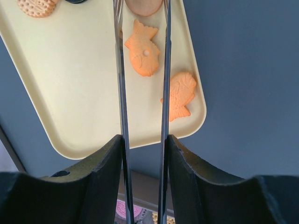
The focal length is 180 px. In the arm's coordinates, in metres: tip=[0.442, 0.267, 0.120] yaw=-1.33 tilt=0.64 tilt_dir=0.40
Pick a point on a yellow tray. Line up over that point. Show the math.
Yellow tray: at (71, 93)
Spot straight below the gripper: (154, 111)
Error right in the picture ≈ -0.115 m
Error up in the picture ≈ 0.022 m
Picture right, in the arm's axes = (cos(yaw), sin(yaw)) = (cos(-1.33), sin(-1.33)) = (0.238, -0.971)
Picture up, in the arm's axes = (-sin(yaw), cos(yaw)) = (0.971, 0.238)
Move = error right × picture right + error up × picture up = -0.115 × (0.238, -0.971) + 0.022 × (0.971, 0.238) = (-0.006, 0.117) m
New position = tip + move = (0.442, 0.267) + (-0.006, 0.117) = (0.436, 0.384) m
Distance to move = √((-0.006)² + 0.117²) = 0.117 m
Lined up to begin with (within 0.02 m)? 0.117 ≥ 0.02, so no
